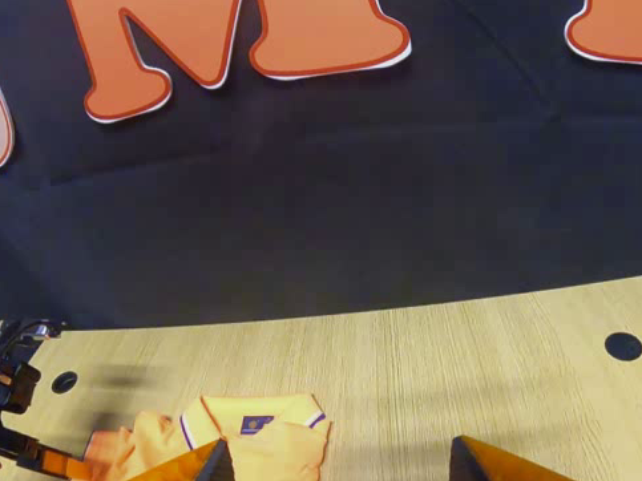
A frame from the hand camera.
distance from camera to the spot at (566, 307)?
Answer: About 50.8 cm.
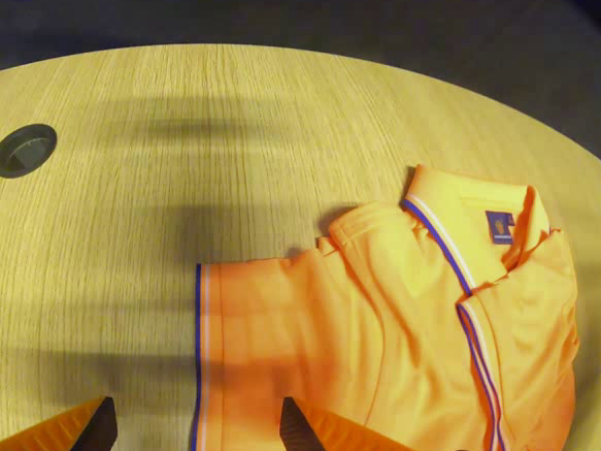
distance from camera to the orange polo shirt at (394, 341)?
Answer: About 18.9 cm.
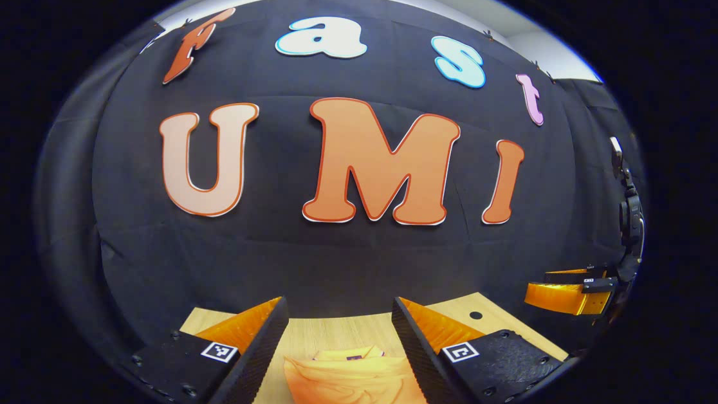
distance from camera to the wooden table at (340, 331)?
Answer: About 49.7 cm.
